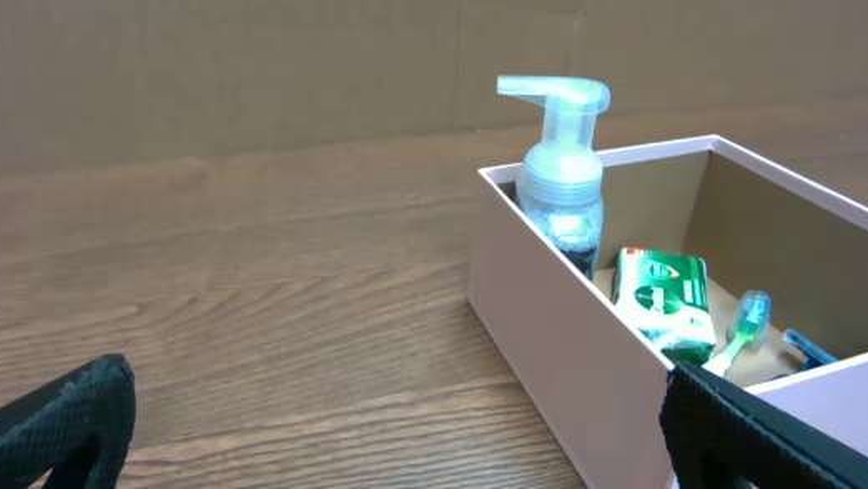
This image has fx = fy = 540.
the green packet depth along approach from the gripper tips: 22.1 centimetres
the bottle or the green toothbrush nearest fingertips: the bottle
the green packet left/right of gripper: right
